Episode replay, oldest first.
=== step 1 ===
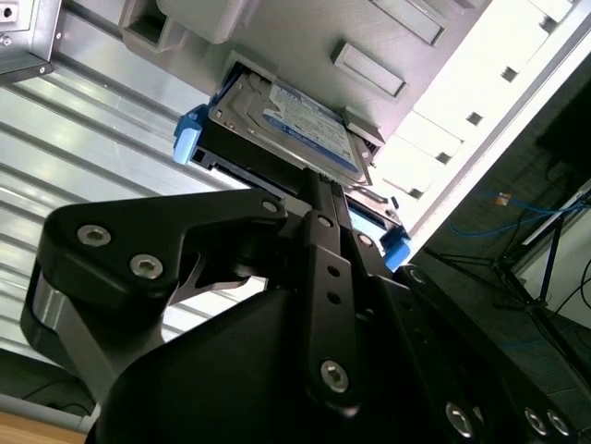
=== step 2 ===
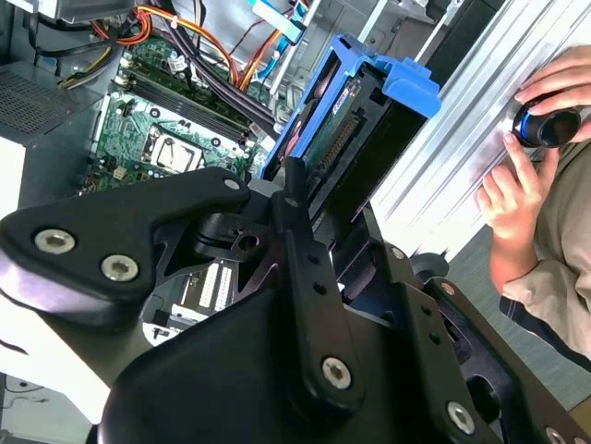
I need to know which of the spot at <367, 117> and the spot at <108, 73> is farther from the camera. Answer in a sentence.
That's the spot at <108, 73>.

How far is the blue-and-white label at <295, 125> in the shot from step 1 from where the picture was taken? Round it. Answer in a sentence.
It's roughly 20 cm from the lens.

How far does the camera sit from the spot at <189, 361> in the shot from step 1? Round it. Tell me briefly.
Somewhere near 6 cm.

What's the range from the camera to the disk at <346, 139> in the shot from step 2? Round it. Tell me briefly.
Close to 13 cm.

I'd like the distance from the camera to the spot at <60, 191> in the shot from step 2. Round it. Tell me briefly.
Around 40 cm.

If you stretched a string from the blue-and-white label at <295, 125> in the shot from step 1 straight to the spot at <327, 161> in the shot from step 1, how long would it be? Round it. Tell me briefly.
Around 3 cm, point to point.

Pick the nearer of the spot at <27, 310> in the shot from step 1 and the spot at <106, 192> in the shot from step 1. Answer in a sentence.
Pretty sure it's the spot at <27, 310> in the shot from step 1.

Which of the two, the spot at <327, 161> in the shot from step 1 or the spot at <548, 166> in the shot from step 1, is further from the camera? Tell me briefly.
The spot at <548, 166> in the shot from step 1.

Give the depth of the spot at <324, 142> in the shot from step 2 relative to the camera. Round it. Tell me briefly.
Somewhere near 14 cm.

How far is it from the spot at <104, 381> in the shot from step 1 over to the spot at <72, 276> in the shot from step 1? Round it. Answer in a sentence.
It's about 2 cm.

